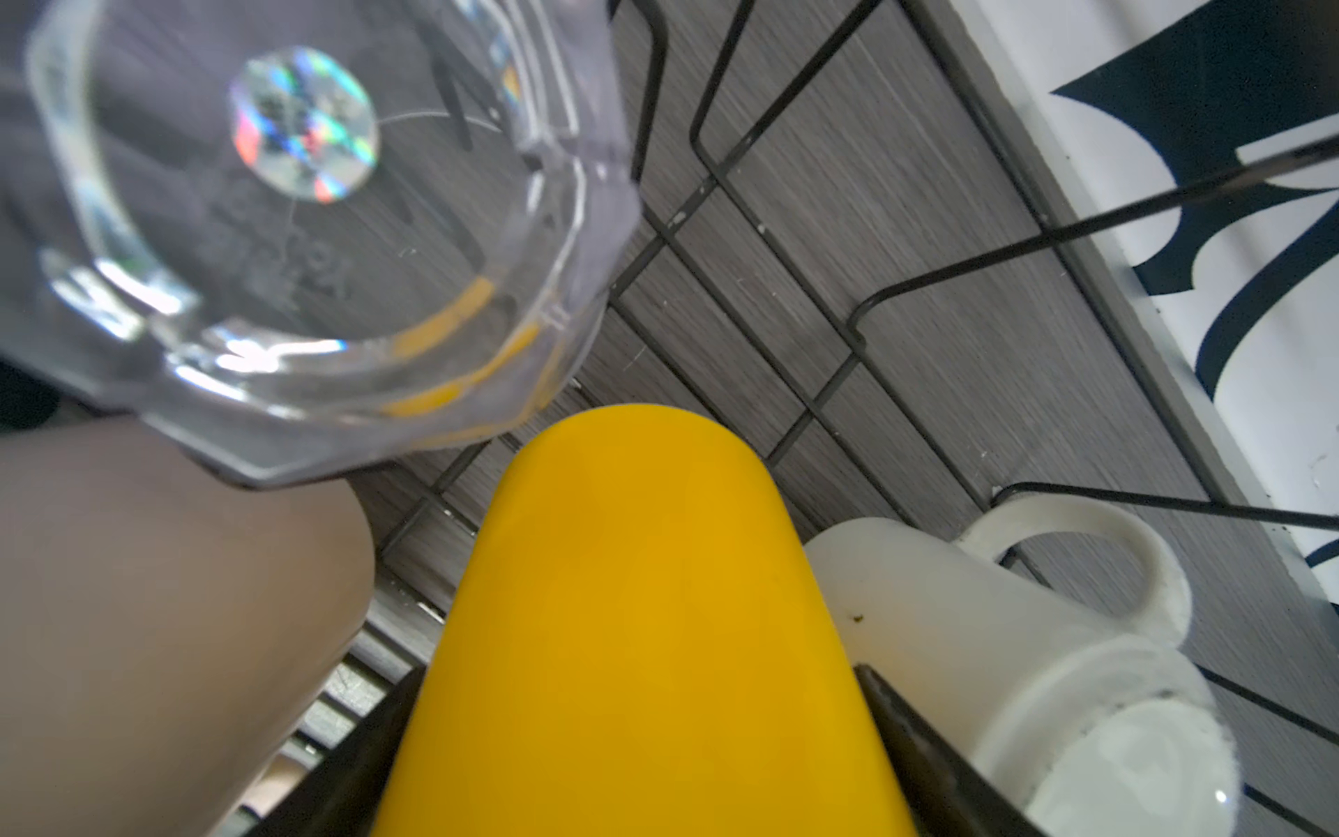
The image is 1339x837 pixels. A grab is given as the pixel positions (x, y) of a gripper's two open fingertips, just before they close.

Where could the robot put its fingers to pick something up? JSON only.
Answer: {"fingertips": [[618, 225], [676, 291]]}

